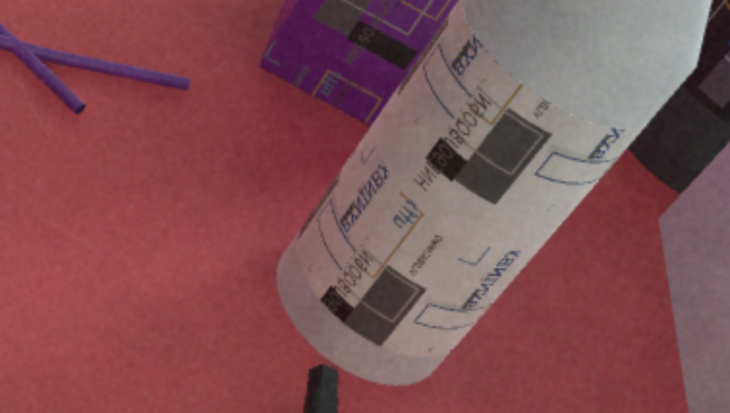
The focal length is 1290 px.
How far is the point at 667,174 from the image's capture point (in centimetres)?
59.5

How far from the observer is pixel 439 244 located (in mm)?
370

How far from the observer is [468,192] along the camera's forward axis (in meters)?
0.36

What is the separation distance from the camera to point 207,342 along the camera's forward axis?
38.1 cm

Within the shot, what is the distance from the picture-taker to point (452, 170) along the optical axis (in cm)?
35.8

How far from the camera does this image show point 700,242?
1.737 ft

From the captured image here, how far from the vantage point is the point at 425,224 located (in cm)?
36.9
